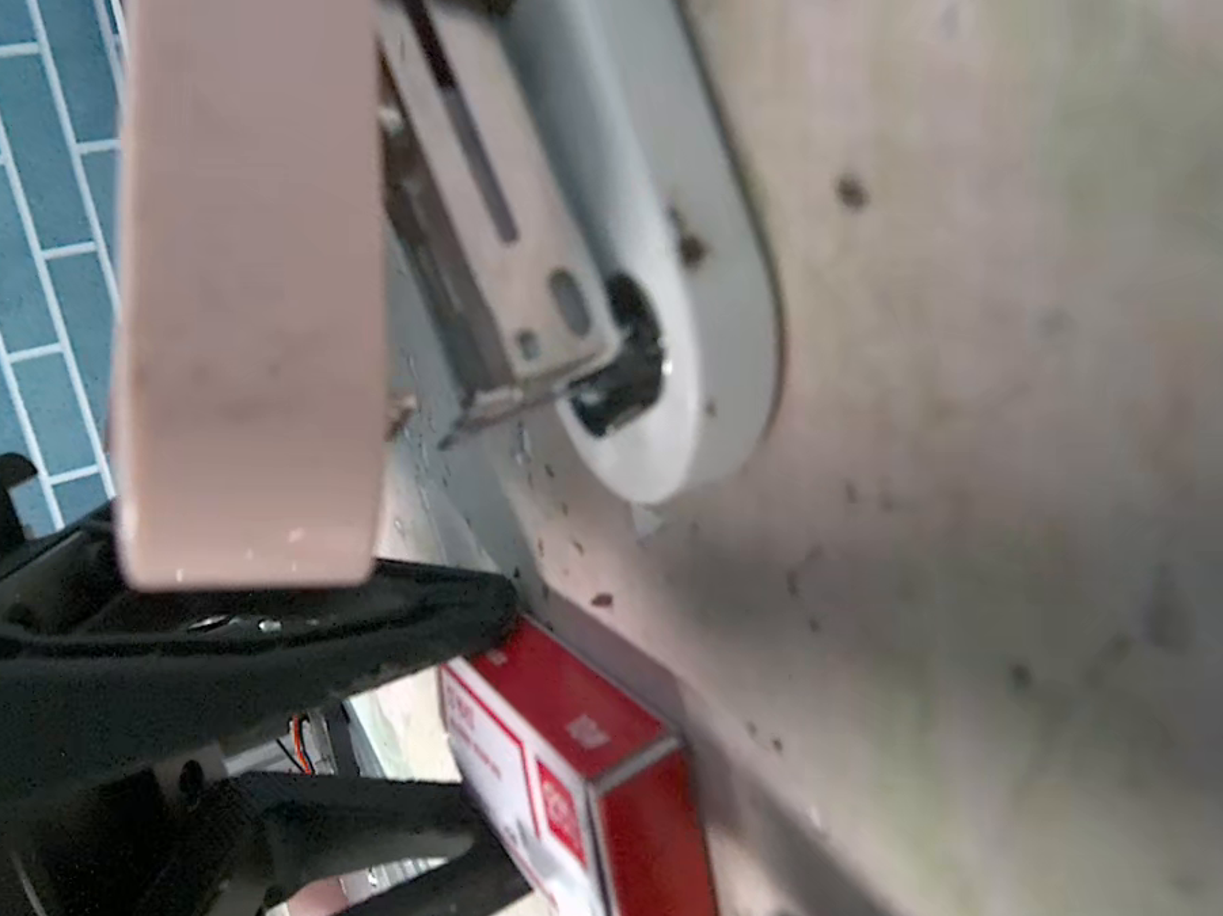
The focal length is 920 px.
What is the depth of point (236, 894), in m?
0.145
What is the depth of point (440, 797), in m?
0.146
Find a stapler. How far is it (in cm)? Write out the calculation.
Pixel: (413, 60)
Edges: (129, 97), (709, 97)
Size in pixels = 709 - 129 = 580 px
Real size ~ 3.9 cm
Depth = focal length * real size / size in pixels = 920 * 3.9 / 580 = 6.2 cm
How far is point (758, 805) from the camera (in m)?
0.089
